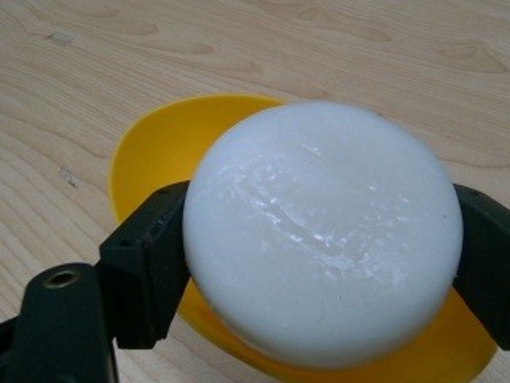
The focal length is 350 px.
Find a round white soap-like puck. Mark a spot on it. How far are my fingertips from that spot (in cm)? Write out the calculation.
Where the fingertips would meet: pixel (312, 211), depth ≈ 11.2 cm
Round white soap-like puck: pixel (324, 213), depth ≈ 7.3 cm
Ahead = object depth − fingertip depth = 7.3 − 11.2 = -3.9 cm
Right of the fingertips ≈ 0.0 cm
Down from the fingertips ≈ -0.2 cm
Distance = √(ahead² + right² + down²) = √((-3.9)² + 0.0² + (-0.2)²) = 3.9 cm
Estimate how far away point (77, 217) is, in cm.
17.4
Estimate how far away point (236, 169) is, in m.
0.079
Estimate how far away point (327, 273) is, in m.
0.069
